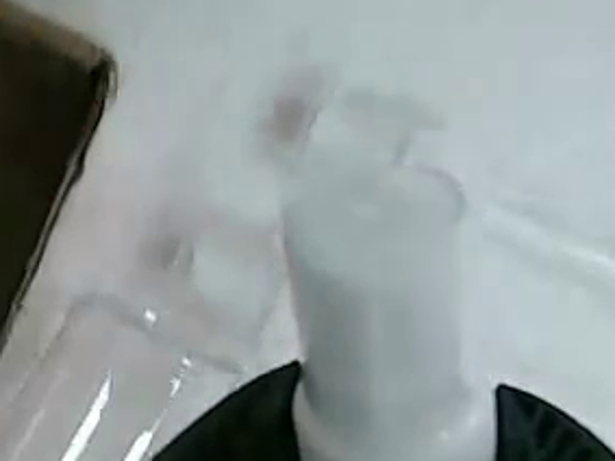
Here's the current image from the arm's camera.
In this photo, does the point at (448, 129) lie less than 100 millimeters from the point the shot was taken from?
Nope.
From the camera's point of view, which is nearer: the point at (422, 394) or the point at (172, 422)?
The point at (422, 394).
need distance the bottle at pixel (77, 422) to the point at (57, 362)
Around 15 millimeters.
distance from camera to the point at (57, 362)?
Around 239 millimeters.
Is the bottle at pixel (77, 422) nearer than 140 millimeters to the camera or not?
Nope.
Distance between the point at (220, 272) and the point at (172, 422) please
Around 39 millimeters.
For this image, determine the depth of the point at (85, 416).
Around 240 millimeters.
Camera distance of the point at (44, 290)?
Around 239 millimeters.
